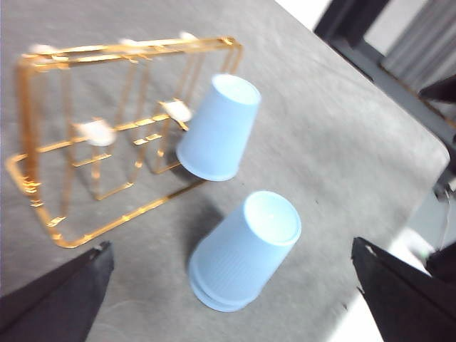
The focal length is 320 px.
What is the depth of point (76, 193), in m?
0.367
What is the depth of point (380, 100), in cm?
85.3
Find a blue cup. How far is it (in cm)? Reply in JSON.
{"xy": [235, 260], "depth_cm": 29.1}
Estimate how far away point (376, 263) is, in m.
0.102
